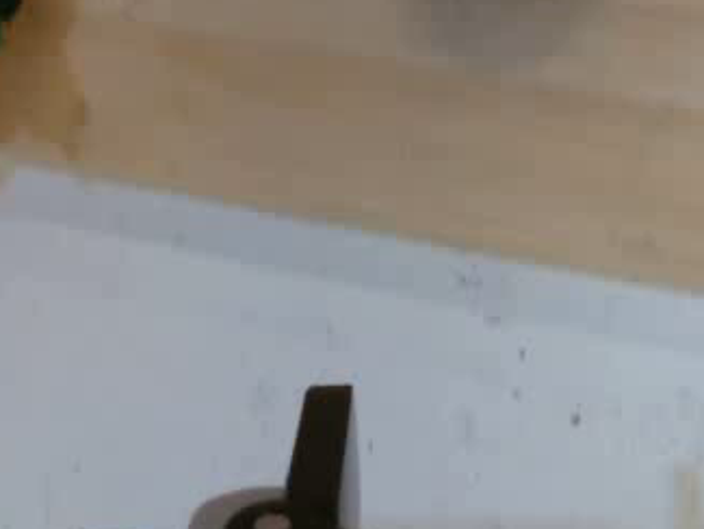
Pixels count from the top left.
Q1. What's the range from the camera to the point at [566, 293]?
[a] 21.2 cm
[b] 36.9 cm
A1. b

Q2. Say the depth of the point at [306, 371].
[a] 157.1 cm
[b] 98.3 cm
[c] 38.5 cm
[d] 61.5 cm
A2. c

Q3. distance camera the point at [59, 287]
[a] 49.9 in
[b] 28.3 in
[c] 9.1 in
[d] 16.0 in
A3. d

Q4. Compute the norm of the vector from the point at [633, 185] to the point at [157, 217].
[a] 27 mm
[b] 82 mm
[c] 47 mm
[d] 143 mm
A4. d

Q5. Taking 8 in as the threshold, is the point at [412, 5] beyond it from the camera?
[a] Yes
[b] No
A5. a

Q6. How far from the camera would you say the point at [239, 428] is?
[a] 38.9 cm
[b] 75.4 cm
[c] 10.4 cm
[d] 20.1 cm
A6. a

